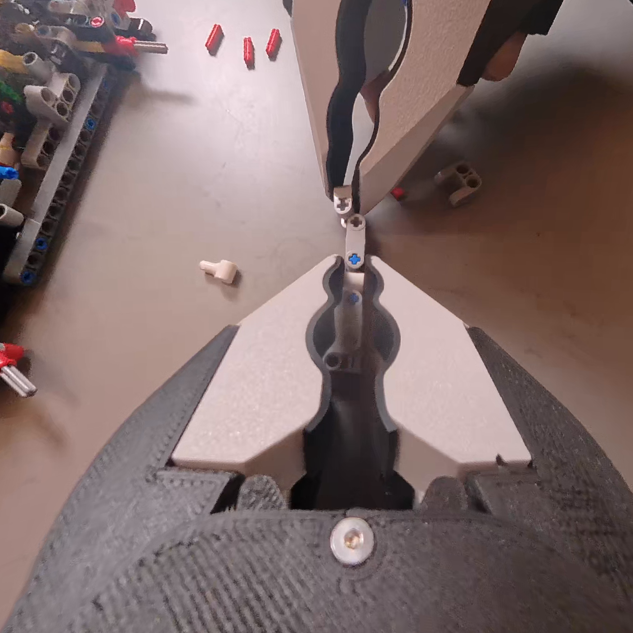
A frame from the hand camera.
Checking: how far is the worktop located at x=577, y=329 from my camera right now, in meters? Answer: It's 0.136 m away.
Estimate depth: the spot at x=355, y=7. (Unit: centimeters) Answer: 10.7 cm.
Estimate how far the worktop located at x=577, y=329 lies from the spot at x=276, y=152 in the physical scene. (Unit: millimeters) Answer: ~156 mm
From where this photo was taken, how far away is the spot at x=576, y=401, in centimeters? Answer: I'd estimate 13.1 cm.
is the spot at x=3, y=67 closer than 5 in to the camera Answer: no
